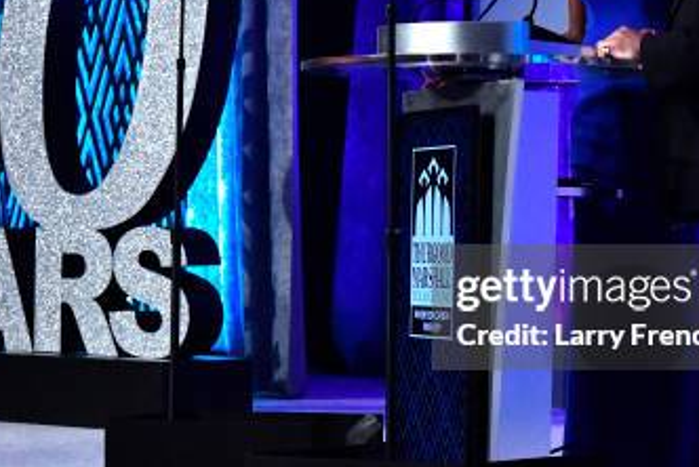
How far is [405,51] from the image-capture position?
602 cm

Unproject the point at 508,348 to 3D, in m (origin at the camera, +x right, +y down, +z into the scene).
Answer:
(0.22, 0.16, 6.10)

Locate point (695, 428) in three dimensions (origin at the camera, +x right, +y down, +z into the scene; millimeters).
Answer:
(551, 310, 7049)

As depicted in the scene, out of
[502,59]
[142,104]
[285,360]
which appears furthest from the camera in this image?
[285,360]

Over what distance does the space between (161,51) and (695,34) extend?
5.98 meters

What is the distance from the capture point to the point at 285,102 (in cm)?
1517

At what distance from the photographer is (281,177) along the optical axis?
49.7ft

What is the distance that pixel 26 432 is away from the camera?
1196 centimetres

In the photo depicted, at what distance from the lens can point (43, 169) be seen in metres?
12.8

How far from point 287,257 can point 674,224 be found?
830 cm

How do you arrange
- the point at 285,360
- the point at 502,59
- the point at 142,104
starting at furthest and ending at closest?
the point at 285,360 → the point at 142,104 → the point at 502,59

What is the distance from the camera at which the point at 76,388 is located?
40.6ft

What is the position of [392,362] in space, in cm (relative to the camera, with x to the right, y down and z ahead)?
(6, 18, 618)

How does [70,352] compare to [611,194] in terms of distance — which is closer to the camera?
[611,194]

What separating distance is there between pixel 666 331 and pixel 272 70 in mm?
8443

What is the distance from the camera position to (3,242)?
1299 cm

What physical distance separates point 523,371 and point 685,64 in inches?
19.4

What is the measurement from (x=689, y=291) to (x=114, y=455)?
99cm

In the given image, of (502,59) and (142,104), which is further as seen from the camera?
(142,104)

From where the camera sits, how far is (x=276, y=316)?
1527cm

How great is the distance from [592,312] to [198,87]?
490cm

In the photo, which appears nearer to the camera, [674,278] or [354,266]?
[674,278]

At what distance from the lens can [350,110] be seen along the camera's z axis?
16.2 metres
